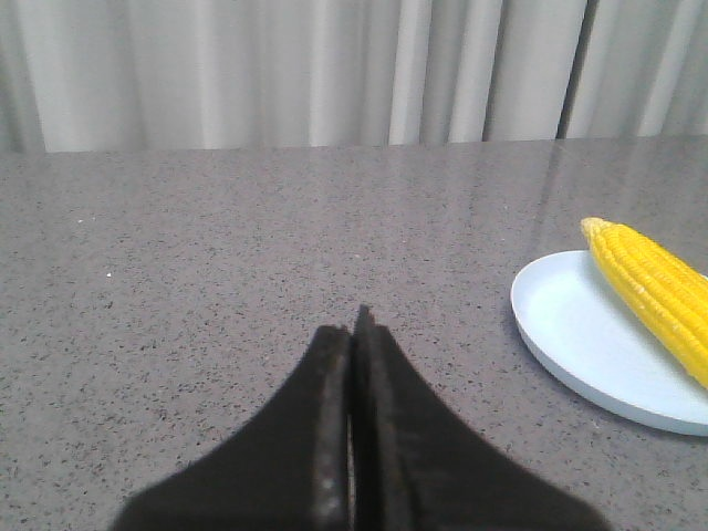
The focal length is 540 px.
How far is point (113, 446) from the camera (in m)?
0.287
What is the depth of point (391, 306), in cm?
40.3
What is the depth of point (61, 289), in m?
0.406
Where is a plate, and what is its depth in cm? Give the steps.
Pixel: (579, 329)
Opposite edges: (528, 265), (671, 431)
Apparent span = sqrt((671 - 528)^2 + (431 - 265)^2) = 219 px
Real span ≈ 15.2 cm
Depth = focal length * real span / apparent span = 540 * 15.2 / 219 = 37.5 cm
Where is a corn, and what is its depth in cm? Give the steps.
Pixel: (657, 284)
Opposite edges: (635, 312), (687, 265)
Apparent span = sqrt((687 - 635)^2 + (312 - 265)^2) = 70 px
Real span ≈ 5.0 cm
Depth = focal length * real span / apparent span = 540 * 5.0 / 70 = 38.6 cm
